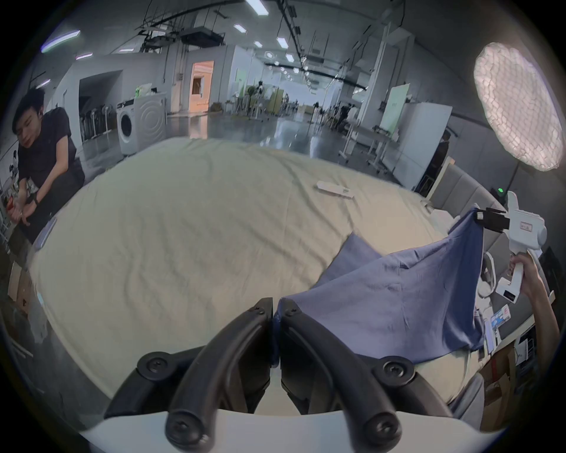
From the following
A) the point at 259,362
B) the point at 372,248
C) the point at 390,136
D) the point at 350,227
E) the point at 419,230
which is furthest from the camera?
the point at 390,136

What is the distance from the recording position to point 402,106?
93.60 inches

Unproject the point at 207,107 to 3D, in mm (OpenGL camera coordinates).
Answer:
(-3032, 4832, -5167)

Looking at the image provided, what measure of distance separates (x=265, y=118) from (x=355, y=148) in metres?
3.170

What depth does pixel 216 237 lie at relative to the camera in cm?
35.3

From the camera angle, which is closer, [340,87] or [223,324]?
[223,324]

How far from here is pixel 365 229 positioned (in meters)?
0.493

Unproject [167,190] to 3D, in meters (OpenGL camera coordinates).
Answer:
(-0.368, 0.116, -0.445)

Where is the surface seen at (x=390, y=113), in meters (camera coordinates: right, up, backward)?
(2.598, 2.742, -2.890)

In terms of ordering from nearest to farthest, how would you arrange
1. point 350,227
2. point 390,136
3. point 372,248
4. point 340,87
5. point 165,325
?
point 165,325 < point 372,248 < point 350,227 < point 390,136 < point 340,87

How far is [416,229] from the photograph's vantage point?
0.579 m

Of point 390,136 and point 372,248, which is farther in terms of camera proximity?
point 390,136

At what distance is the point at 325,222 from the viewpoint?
0.474 m

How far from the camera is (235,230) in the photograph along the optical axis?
1.249ft

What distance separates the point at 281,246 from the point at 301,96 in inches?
290.26

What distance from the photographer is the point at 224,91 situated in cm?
468.9

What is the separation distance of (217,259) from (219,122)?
5004 millimetres

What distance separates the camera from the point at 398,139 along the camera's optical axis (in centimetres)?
292.0

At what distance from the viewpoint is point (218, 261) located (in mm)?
310

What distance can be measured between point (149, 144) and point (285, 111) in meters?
5.836

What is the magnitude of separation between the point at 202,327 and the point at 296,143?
11.646 ft

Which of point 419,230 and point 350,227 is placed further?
point 419,230

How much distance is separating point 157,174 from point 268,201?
1.515 ft
